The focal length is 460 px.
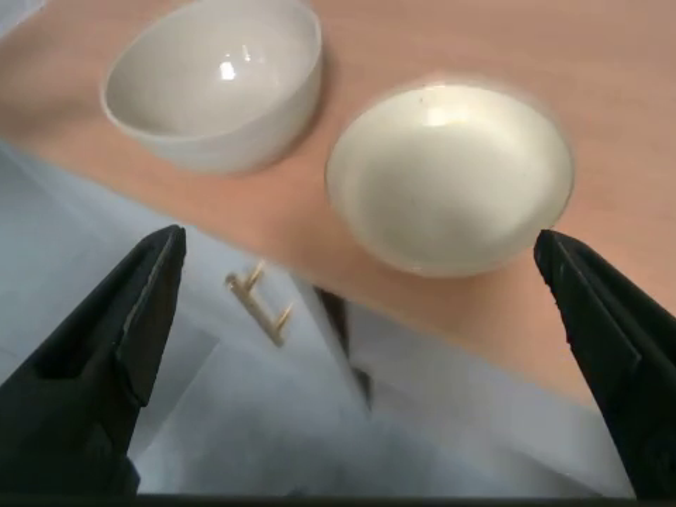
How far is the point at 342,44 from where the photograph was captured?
407mm

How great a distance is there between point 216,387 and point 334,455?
31.0cm

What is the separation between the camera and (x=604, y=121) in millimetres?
312

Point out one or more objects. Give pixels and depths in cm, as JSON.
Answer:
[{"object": "shallow bowl", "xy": [454, 175], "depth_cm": 29.5}]

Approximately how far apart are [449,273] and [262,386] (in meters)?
0.844

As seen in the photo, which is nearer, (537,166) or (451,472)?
(537,166)

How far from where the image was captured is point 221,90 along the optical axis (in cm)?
35.2

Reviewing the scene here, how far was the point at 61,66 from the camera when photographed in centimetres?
46.1

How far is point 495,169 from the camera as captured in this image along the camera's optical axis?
11.38 inches

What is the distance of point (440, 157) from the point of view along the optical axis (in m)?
0.304

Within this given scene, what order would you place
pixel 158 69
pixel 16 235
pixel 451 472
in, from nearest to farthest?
1. pixel 158 69
2. pixel 16 235
3. pixel 451 472

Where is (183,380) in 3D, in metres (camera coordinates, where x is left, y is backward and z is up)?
(0.342, -1.014, -0.283)

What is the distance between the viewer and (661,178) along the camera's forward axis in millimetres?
280

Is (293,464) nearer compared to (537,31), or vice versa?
(537,31)

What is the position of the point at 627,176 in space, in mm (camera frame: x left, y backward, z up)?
(-178, -284, 47)

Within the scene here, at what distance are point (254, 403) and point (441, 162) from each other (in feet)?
2.764

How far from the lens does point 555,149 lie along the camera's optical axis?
0.271 meters

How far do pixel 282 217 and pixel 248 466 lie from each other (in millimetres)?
818
